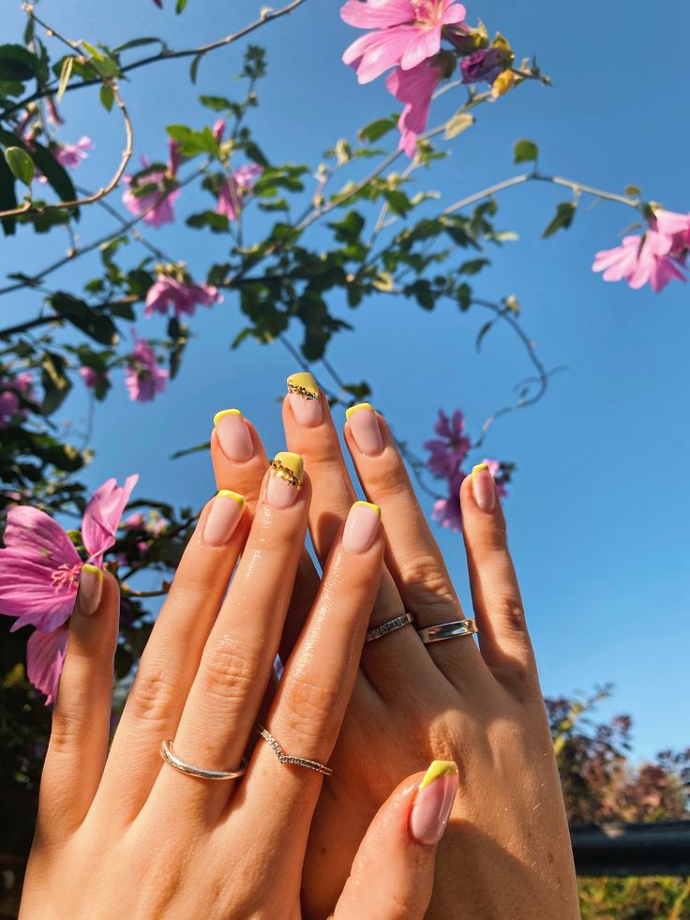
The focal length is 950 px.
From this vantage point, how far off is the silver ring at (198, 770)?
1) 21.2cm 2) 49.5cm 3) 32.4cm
1
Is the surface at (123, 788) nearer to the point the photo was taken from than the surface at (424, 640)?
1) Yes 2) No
1
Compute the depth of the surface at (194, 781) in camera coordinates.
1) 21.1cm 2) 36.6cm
1
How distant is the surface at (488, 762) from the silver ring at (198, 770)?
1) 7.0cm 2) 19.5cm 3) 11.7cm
1
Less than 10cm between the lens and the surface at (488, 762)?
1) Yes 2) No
2
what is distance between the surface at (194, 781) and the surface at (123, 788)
2.0cm.
